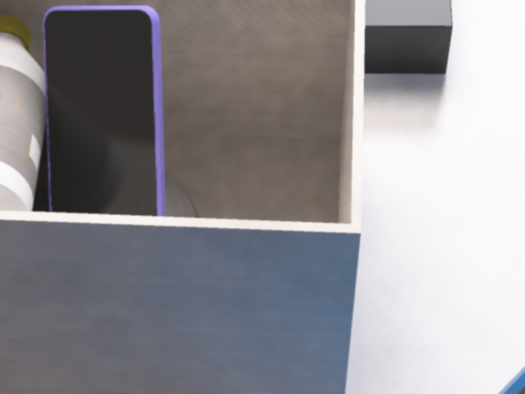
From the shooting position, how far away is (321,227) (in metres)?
1.073

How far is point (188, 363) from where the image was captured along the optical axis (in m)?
1.200

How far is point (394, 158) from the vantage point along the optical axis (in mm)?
1355

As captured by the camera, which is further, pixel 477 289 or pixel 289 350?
pixel 477 289

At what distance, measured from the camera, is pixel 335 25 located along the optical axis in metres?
1.255

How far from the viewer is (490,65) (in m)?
1.393

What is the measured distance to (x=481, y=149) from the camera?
1.359 m

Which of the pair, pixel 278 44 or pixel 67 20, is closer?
pixel 67 20

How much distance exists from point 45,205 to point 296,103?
17.6 cm

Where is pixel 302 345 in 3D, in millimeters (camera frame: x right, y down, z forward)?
(22, 81, 1177)

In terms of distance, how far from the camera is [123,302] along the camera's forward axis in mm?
1142

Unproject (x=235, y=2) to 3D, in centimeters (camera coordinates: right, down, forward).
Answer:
(-1.6, -11.1, 123.9)

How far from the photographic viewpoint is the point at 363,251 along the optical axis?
4.330 ft

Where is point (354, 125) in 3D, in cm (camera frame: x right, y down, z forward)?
(4.7, -3.6, 110.4)

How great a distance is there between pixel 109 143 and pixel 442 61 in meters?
0.281

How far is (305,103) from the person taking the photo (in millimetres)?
1326

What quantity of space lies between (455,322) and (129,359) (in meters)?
0.213

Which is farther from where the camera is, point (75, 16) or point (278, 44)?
point (278, 44)

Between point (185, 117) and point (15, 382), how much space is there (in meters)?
0.214

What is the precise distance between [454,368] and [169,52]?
25.2 centimetres
